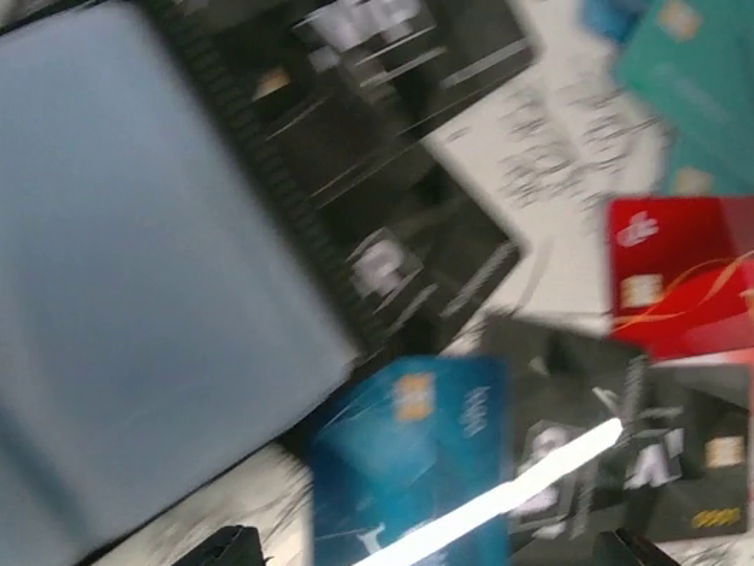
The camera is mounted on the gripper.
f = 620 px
Does nudging the propped-up red card at (x=723, y=261) on its right side, as the camera sees it, move it closer or farther, relative to the blue card at (x=410, y=440)?
closer
Scanning the image column by column from left to right, which do you reach first, the propped-up red card at (x=723, y=261) or the blue card at (x=410, y=440)?
the blue card
